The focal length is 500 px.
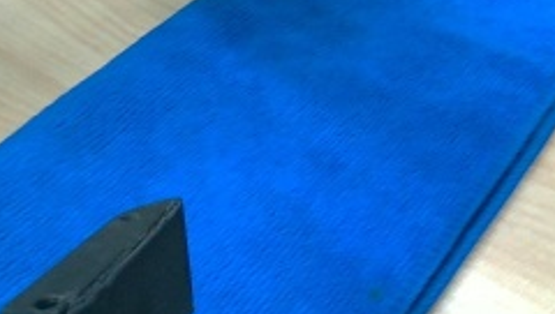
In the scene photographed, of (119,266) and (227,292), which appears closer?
(119,266)

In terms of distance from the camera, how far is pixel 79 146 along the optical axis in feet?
0.636

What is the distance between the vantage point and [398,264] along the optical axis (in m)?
0.141

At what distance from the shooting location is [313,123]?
17.8cm

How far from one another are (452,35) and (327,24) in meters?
0.051

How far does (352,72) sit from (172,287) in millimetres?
121

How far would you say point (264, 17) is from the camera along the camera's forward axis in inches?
8.61

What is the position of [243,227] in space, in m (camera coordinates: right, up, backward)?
(-0.010, -0.022, -0.159)

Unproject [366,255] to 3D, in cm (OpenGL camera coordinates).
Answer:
(2.6, -2.9, -14.5)

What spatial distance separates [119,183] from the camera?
0.180 metres

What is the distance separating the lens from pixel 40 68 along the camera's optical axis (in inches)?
9.11

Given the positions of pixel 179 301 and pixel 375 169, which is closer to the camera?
pixel 179 301

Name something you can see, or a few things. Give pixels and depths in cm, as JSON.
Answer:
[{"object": "cloth", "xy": [331, 144], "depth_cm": 17.1}]

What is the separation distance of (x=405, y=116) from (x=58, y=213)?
0.119 meters

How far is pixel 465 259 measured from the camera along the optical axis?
14.0 cm

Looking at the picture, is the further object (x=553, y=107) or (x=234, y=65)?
(x=234, y=65)

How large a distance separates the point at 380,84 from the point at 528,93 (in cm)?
5.2

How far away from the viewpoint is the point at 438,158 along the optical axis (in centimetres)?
15.8
